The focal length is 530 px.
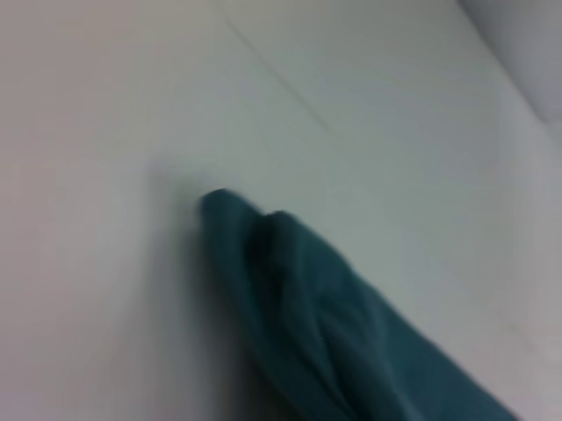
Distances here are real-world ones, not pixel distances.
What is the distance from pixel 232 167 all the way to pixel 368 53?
284 mm

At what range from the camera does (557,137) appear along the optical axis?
100.1cm

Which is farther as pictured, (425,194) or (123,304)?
(425,194)

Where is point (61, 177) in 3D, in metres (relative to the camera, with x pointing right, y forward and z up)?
(-0.083, 0.210, 0.014)

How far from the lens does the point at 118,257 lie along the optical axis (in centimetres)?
21.5

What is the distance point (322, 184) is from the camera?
0.36m

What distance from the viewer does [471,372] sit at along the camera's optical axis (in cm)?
41.3

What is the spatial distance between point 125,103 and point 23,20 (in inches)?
2.10

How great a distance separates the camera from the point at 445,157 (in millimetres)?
570

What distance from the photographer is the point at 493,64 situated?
0.92 meters

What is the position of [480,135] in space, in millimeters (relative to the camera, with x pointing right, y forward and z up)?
(269, 706, 103)

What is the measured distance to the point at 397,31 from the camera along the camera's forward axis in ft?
2.01

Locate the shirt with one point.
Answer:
[334, 333]

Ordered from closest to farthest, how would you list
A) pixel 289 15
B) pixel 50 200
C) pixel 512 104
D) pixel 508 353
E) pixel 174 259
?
pixel 50 200, pixel 174 259, pixel 289 15, pixel 508 353, pixel 512 104

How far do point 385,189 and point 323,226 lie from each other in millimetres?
111

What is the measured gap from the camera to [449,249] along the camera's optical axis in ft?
1.57

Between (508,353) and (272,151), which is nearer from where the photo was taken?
(272,151)

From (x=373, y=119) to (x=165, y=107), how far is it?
244 millimetres
